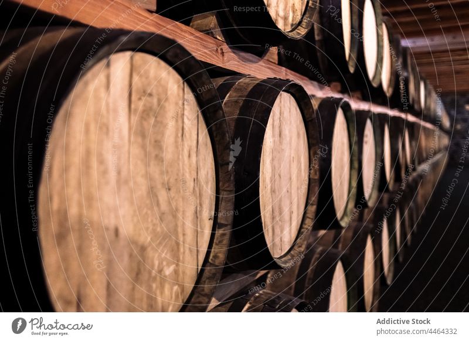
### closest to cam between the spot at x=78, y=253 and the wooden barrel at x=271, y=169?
spot at x=78, y=253

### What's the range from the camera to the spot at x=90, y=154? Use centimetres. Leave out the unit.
137.1

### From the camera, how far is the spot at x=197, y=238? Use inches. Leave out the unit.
67.5

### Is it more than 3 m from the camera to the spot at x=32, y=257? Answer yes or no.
no

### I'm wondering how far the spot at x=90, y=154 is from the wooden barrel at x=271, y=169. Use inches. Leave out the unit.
31.2

